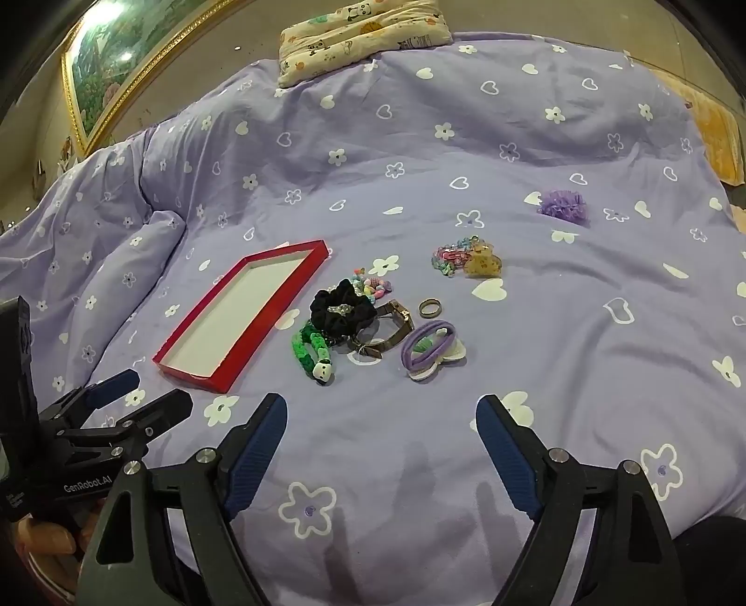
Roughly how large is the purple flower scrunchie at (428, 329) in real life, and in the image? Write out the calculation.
Real size ~ 5.5 cm
Edges: (403, 366), (448, 322)
Size in the image = sqrt((448 - 403)**2 + (366 - 322)**2) = 63 px
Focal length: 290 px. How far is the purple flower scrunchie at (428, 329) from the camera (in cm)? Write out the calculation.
Depth = focal length * real size / size in the image = 290 * 5.5 / 63 = 25.3 cm
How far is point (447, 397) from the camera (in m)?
0.200
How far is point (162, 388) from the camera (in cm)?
33.7
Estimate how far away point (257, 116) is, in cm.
53.7
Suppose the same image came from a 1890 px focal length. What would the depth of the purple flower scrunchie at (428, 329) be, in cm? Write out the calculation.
Depth = focal length * real size / size in the image = 1890 * 5.5 / 63 = 165.0 cm
